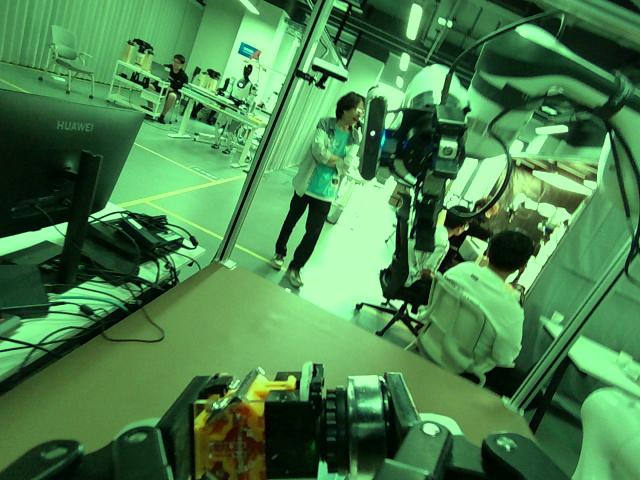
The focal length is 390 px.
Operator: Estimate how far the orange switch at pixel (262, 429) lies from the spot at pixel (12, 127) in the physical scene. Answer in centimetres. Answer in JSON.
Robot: {"answer_cm": 82.7}
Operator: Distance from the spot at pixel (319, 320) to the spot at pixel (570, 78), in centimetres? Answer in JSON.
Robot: {"answer_cm": 103.7}
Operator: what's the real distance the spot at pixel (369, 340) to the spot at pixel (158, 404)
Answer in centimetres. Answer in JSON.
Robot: {"answer_cm": 77.9}
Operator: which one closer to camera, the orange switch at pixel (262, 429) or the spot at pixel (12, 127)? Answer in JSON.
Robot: {"answer": "orange switch at pixel (262, 429)"}
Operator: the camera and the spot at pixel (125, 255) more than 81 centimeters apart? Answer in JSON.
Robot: {"answer": true}
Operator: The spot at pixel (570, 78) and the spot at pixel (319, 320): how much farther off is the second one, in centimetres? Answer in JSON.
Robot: {"answer_cm": 88.8}
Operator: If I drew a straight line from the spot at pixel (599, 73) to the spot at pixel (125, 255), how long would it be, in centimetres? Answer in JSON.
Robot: {"answer_cm": 111.1}
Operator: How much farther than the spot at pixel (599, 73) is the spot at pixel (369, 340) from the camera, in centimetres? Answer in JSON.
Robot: {"answer_cm": 91.7}
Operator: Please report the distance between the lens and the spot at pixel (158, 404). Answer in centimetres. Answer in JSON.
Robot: {"answer_cm": 73.8}
